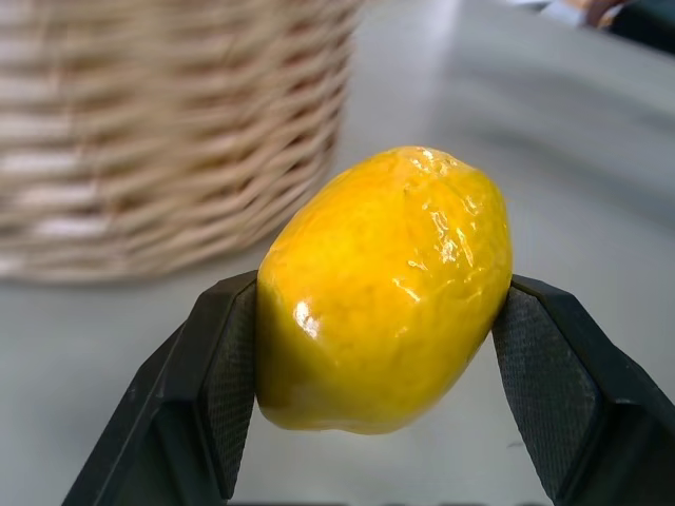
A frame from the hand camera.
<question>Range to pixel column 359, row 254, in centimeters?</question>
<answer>Roughly 7.5cm.</answer>
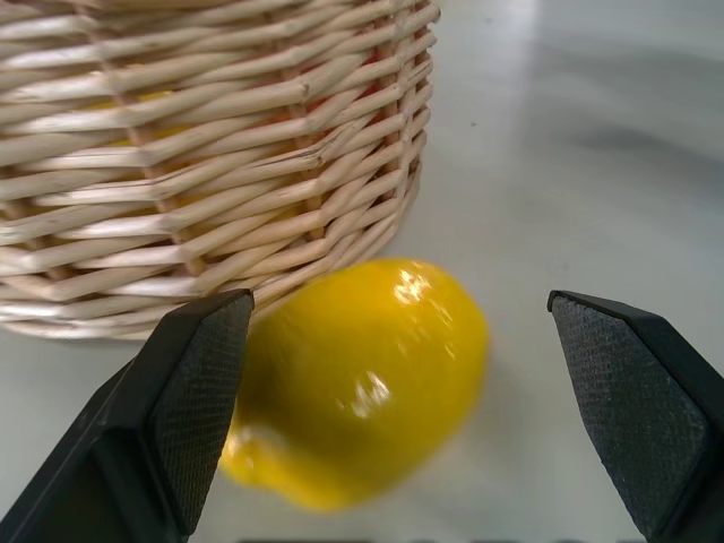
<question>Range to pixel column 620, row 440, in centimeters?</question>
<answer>Roughly 7.7cm.</answer>
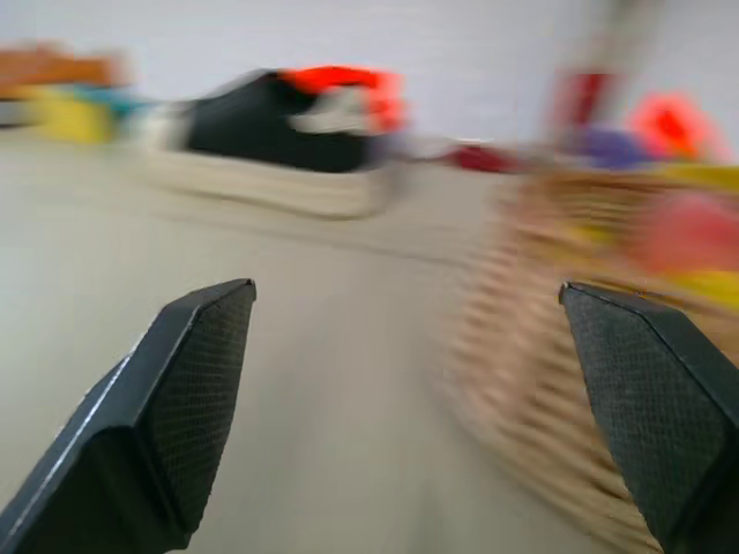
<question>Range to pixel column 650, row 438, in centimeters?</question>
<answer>Roughly 7.0cm.</answer>
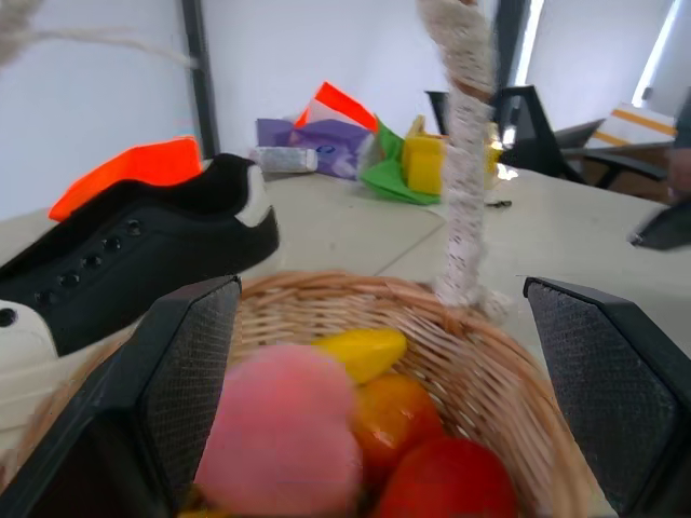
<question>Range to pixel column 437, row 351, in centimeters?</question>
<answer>Roughly 21.4cm.</answer>
